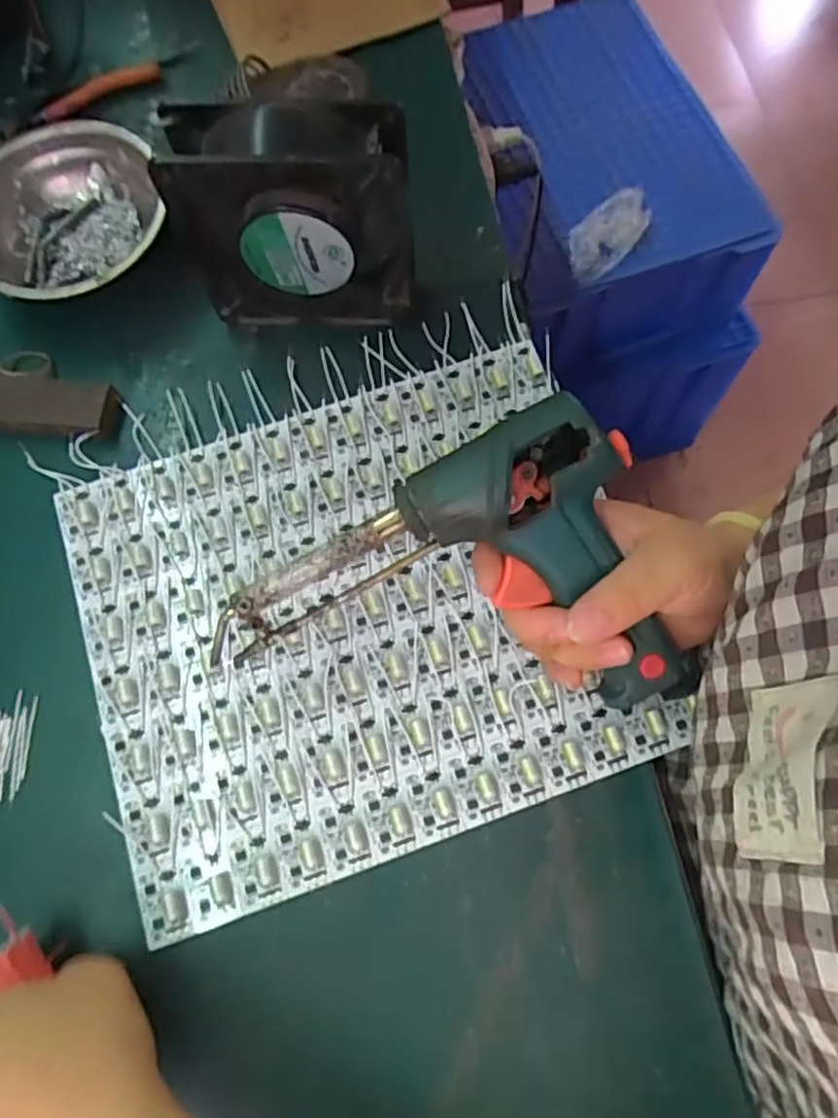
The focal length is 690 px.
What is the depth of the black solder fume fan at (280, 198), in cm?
37.0
